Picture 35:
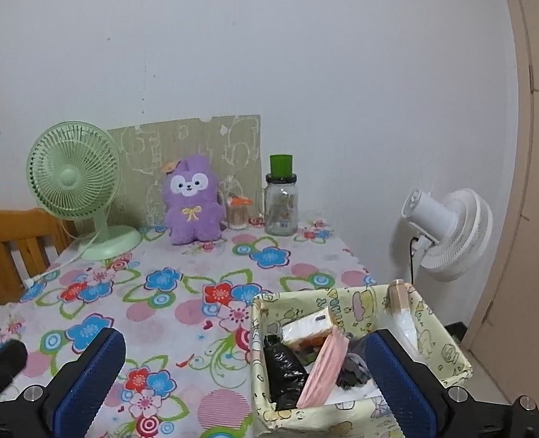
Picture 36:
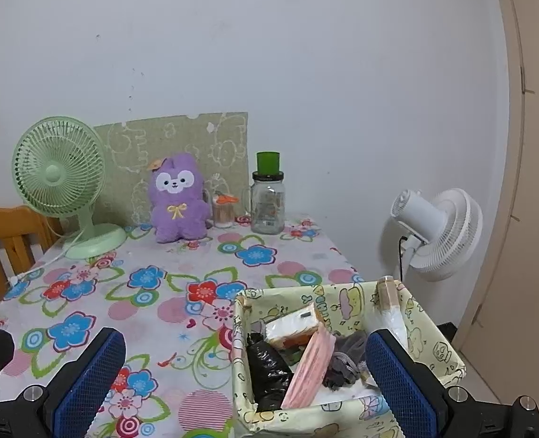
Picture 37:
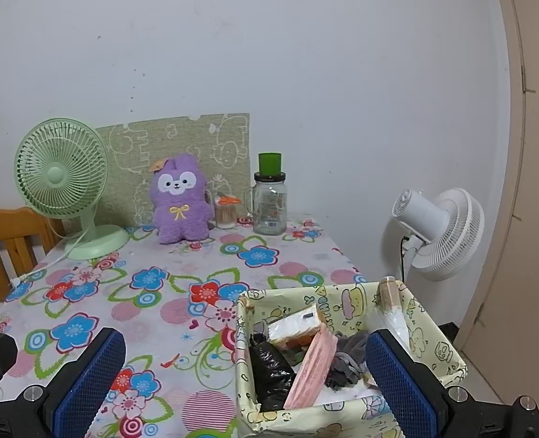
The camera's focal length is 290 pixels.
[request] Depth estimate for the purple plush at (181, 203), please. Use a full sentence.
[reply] From where the picture was taken, the purple plush at (181, 203) is about 636 mm away.
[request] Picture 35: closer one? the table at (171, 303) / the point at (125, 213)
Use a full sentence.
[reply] When the table at (171, 303) and the point at (125, 213) are compared by distance to the camera, the closer is the table at (171, 303).
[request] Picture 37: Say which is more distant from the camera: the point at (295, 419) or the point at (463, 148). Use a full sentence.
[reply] Given the point at (295, 419) and the point at (463, 148), the farther one from the lens is the point at (463, 148).
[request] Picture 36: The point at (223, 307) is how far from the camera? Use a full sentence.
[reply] From the look of it, the point at (223, 307) is 422 mm from the camera.
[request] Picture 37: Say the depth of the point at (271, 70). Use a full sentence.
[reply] The point at (271, 70) lies at roughly 689 mm from the camera.
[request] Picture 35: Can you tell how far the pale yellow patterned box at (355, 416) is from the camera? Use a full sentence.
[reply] The z-distance from the camera to the pale yellow patterned box at (355, 416) is 169 mm.
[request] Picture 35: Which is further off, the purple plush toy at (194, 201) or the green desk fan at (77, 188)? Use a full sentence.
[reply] Of the purple plush toy at (194, 201) and the green desk fan at (77, 188), the more distant from the viewpoint is the purple plush toy.
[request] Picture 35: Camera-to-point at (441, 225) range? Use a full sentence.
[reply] The point at (441, 225) appears at a camera distance of 715 mm.
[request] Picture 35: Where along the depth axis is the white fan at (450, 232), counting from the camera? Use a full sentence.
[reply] The camera is separated from the white fan at (450, 232) by 712 mm.
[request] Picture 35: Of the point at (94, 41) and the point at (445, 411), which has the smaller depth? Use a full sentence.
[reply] Between the point at (94, 41) and the point at (445, 411), the lens is nearest to the point at (445, 411).
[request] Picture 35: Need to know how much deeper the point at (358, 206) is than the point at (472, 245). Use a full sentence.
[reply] Taking the point at (472, 245) as the reference, the point at (358, 206) is farther away by 233 mm.
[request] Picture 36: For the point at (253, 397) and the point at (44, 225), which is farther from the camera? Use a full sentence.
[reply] Looking at the point at (253, 397) and the point at (44, 225), the one further back is the point at (44, 225).
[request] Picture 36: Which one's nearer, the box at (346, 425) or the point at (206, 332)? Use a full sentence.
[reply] Of the box at (346, 425) and the point at (206, 332), the lower depth value goes to the box at (346, 425).
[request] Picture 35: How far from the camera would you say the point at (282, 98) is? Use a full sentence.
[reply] Measured from the camera, the point at (282, 98) is 719 mm away.
